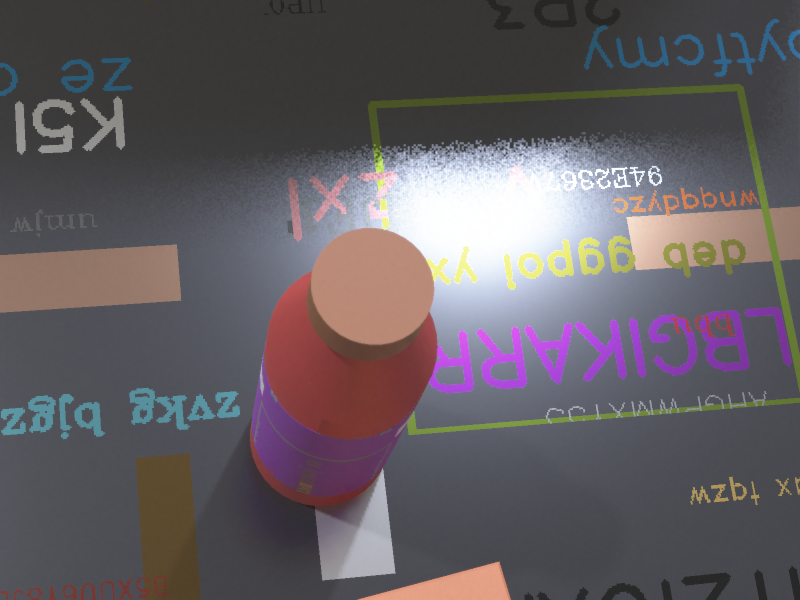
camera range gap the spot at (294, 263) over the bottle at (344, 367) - 140 millimeters.
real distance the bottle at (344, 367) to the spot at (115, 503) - 138 millimeters.
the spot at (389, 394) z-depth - 404 millimeters.
